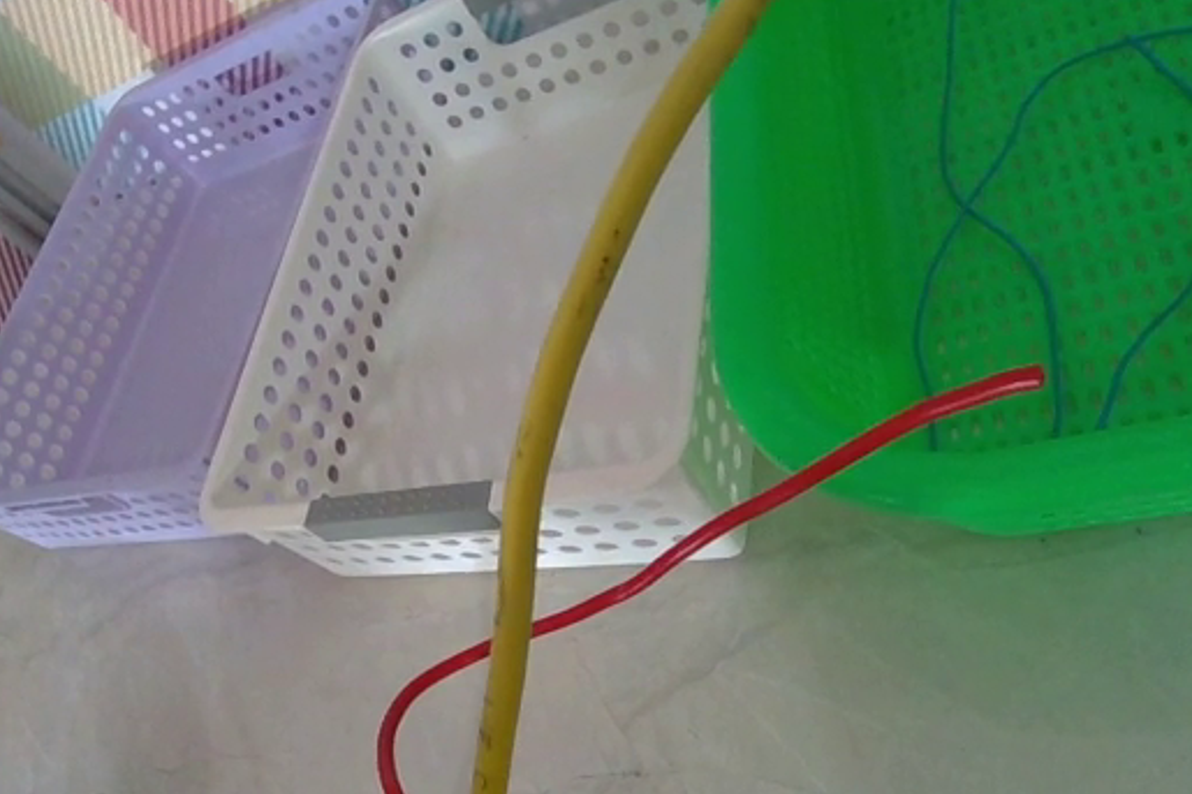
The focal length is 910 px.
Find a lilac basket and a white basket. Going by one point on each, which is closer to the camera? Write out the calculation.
Lilac basket: at (84, 438), depth ≈ 60.5 cm
White basket: at (471, 156), depth ≈ 51.3 cm
Depths: 51.3 < 60.5
Answer: white basket
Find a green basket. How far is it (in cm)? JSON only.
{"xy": [836, 209], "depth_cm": 31.9}
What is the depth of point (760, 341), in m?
0.245
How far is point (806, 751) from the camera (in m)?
0.283
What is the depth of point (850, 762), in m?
0.275
